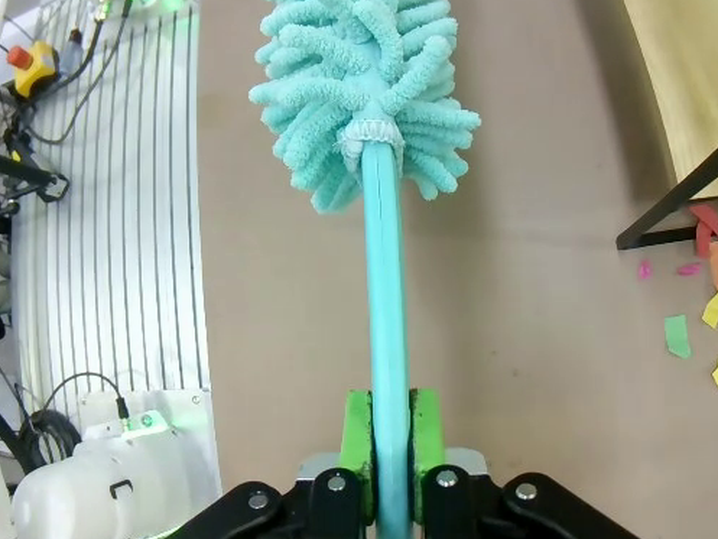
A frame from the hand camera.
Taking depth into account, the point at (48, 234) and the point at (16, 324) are 171 mm apart.
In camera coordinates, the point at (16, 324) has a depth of 768 mm.
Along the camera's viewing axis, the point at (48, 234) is 764 mm out.
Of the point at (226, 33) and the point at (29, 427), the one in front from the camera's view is the point at (226, 33).
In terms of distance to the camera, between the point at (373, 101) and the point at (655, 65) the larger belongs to the point at (655, 65).
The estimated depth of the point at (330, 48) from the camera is 144 mm.
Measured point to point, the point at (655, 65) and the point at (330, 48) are 233 mm apart.
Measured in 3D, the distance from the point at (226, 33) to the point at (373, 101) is 478 mm.
